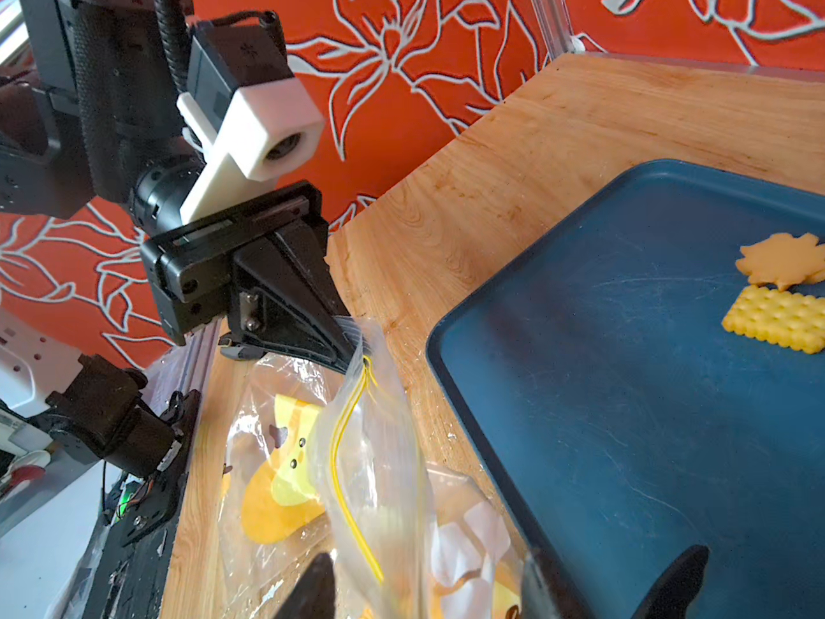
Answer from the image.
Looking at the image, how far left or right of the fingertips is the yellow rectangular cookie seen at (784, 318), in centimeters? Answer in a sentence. The side offset from the fingertips to the yellow rectangular cookie seen at (784, 318) works out to 19.9 centimeters right.
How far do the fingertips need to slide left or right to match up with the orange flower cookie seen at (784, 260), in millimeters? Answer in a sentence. The arm's lateral step to align the jaws with the orange flower cookie seen at (784, 260) is 213 millimeters right.
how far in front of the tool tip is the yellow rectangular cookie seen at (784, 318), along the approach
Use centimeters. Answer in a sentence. The forward offset of the yellow rectangular cookie seen at (784, 318) from the gripper's fingertips along the gripper's pointing direction is 15.7 centimeters.
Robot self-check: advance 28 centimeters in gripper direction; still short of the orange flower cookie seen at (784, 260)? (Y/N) N
